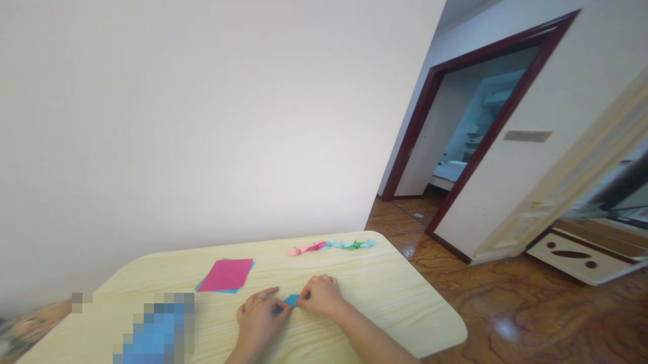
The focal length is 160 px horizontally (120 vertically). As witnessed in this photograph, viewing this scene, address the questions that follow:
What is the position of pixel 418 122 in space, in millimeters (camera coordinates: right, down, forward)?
(1087, -973, 1928)

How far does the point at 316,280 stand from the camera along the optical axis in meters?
0.384

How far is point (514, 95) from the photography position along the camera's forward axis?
1099mm

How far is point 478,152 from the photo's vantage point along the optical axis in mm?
1312

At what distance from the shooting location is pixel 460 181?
4.652 feet

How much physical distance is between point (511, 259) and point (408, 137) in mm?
1822

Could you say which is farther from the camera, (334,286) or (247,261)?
(247,261)

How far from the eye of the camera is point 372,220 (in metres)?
1.839

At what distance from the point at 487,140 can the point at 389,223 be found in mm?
1287

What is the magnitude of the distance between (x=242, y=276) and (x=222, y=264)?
84mm

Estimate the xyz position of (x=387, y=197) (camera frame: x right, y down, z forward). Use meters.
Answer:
(0.907, 0.270, 2.448)

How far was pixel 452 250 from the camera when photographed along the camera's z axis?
4.658ft

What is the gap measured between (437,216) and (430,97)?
1753 millimetres

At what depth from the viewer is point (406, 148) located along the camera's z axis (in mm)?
2075

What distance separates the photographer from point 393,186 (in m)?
2.349

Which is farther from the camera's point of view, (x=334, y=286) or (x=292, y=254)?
(x=292, y=254)

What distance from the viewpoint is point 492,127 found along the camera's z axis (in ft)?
4.063

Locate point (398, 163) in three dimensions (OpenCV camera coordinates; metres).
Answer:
(0.971, -0.365, 2.202)

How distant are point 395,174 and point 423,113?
101.3 cm

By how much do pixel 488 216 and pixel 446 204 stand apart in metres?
0.300
